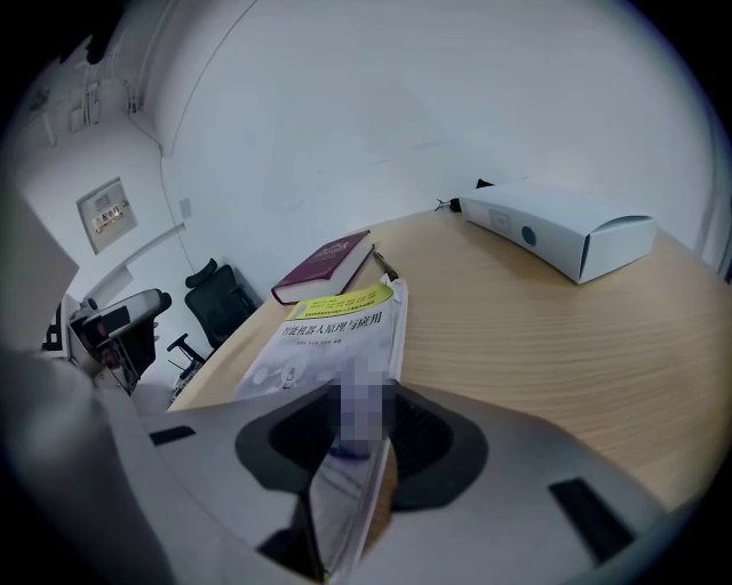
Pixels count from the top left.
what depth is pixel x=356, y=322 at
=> 187mm
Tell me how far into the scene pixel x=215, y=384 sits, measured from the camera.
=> 206mm
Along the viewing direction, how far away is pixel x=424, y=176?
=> 508mm
